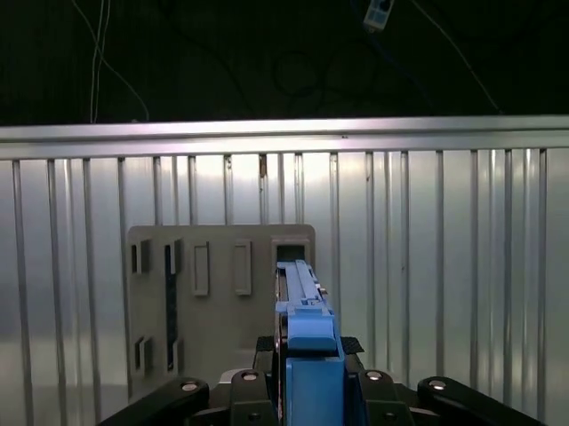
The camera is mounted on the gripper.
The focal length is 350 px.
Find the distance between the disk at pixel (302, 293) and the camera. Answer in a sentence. It's about 17.8 cm away.
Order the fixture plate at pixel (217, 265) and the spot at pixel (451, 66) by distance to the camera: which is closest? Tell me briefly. Closer: the fixture plate at pixel (217, 265)
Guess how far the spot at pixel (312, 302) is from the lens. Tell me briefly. Estimated at 15.8 cm.
